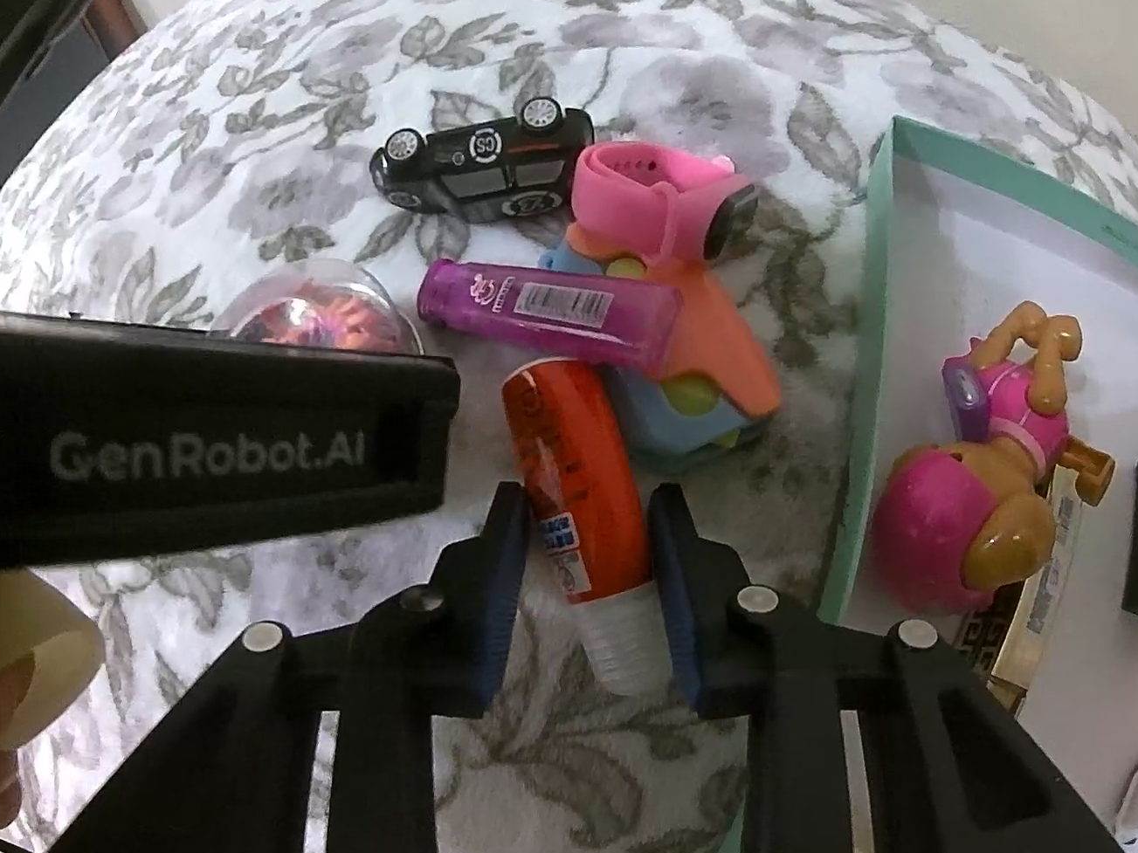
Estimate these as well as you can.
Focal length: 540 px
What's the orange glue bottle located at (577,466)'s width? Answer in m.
Roughly 0.02 meters.
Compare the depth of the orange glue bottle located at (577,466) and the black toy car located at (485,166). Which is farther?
The black toy car.
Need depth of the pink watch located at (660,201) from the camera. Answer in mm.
Roughly 118 millimeters.
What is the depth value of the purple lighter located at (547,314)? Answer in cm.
Roughly 12 centimeters.
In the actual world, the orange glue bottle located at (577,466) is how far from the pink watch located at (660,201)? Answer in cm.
Roughly 6 centimeters.
